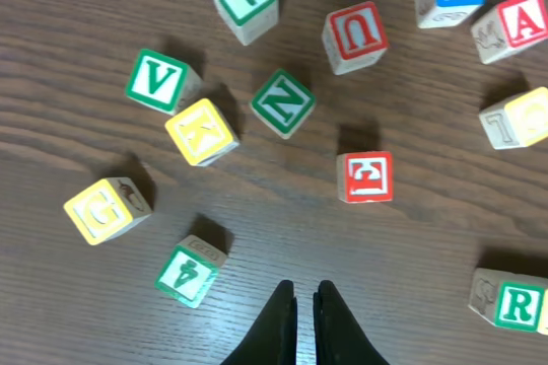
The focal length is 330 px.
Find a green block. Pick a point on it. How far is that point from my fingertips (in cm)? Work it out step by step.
Where the fingertips would meet: at (299, 299), depth: about 9.5 cm
Green block: at (520, 295), depth: about 20.7 cm
Forward = object depth - fingertip depth = 20.7 - 9.5 = 11.2 cm
Right of the fingertips: about 13.9 cm
Down from the fingertips: about 3.8 cm
Total distance = sqrt(forward^2 + right^2 + down^2) = sqrt(11.2^2 + 13.9^2 + 3.8^2) = 18.3 cm
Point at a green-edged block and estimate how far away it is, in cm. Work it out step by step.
Location: (283, 102)
Edge pixels: (262, 86), (303, 121)
Size in the image = sqrt((303 - 262)^2 + (121 - 86)^2) = 54 px
Physical size: about 3.2 cm
Distance from the camera = focal length * physical size / size in the image = 330 * 3.2 / 54 = 19.6 cm
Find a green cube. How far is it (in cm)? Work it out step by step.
Location: (163, 85)
Edge pixels: (155, 109), (174, 59)
Size in the image = sqrt((174 - 155)^2 + (109 - 59)^2) = 53 px
Physical size: about 3.1 cm
Distance from the camera = focal length * physical size / size in the image = 330 * 3.1 / 53 = 19.3 cm
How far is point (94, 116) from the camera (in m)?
0.220
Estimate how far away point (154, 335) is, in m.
0.227
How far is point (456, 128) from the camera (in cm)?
23.2
